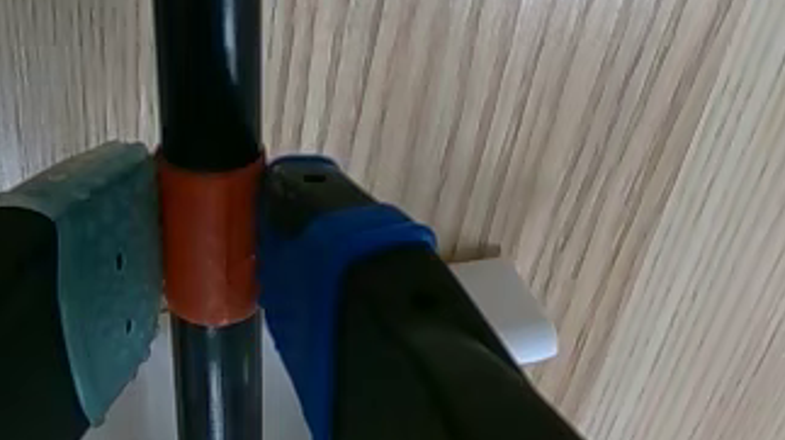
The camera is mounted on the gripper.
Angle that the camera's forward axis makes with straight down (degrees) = 46
